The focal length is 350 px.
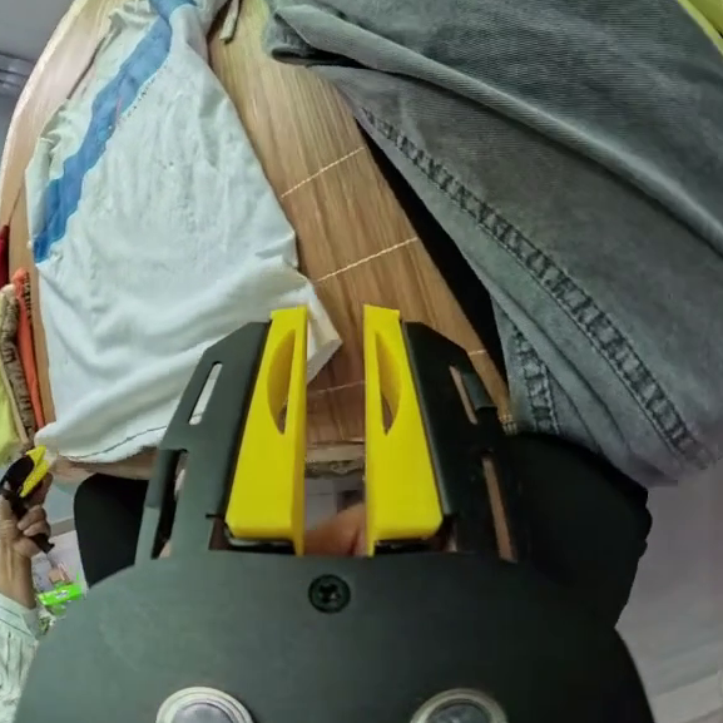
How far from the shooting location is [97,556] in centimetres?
39.0

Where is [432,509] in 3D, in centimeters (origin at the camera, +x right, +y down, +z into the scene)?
(1.4, 2.9, 6.6)

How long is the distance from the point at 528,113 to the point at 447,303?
10.2 cm

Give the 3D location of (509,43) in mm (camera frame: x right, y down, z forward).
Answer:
(54, -108, 83)

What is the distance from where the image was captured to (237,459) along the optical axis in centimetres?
7.2

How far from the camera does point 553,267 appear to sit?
0.126 metres

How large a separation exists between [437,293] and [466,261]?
0.023 m

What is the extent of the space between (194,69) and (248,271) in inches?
9.99

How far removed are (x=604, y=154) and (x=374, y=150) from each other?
139 millimetres

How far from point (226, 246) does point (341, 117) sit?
127mm

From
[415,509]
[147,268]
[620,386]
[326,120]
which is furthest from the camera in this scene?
[147,268]

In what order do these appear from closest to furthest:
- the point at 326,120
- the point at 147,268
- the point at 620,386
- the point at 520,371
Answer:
the point at 620,386 → the point at 520,371 → the point at 326,120 → the point at 147,268

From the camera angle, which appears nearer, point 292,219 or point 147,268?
point 292,219

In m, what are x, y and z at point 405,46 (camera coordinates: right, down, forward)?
(0.021, -0.129, 0.108)

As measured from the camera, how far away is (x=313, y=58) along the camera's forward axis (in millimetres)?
145

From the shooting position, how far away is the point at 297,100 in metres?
0.208

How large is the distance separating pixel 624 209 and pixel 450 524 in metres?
0.112

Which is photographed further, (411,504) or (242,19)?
(242,19)

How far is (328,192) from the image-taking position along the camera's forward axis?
20.4cm

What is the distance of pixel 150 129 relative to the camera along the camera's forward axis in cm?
29.1

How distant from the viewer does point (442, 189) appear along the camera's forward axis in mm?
147

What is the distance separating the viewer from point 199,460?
0.071 metres

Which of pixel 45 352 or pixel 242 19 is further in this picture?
pixel 45 352
